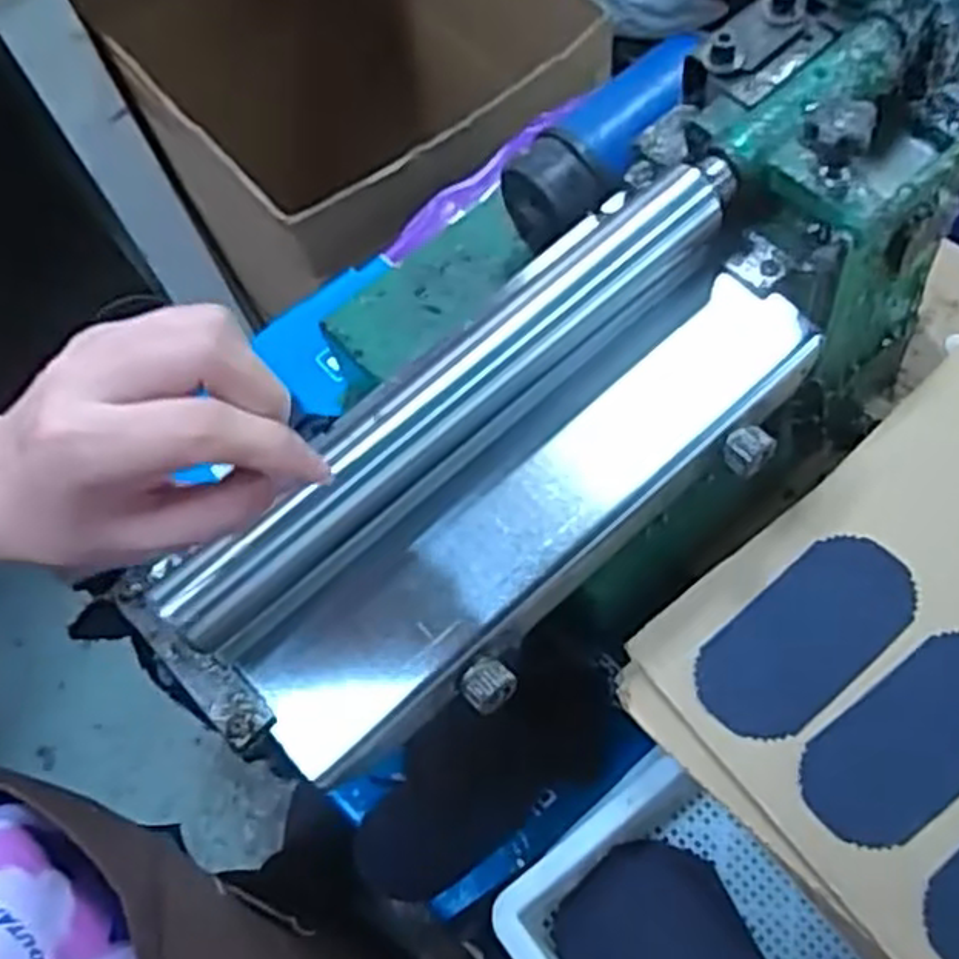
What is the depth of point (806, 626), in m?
0.518
